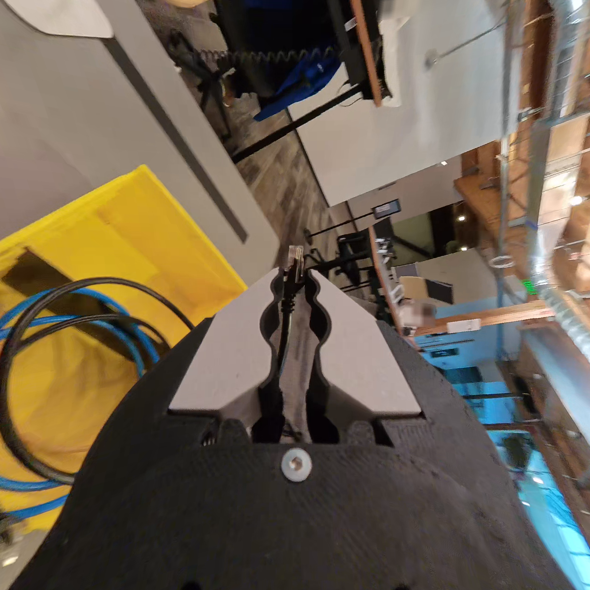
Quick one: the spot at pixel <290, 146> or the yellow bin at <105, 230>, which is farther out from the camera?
The spot at pixel <290, 146>

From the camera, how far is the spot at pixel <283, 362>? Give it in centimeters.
13.9 centimeters

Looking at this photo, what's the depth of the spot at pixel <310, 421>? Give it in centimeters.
45.1 centimeters

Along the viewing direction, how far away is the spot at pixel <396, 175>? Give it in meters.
4.406 meters

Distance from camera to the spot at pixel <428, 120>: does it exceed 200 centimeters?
Yes

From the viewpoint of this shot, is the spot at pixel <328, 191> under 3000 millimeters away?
No

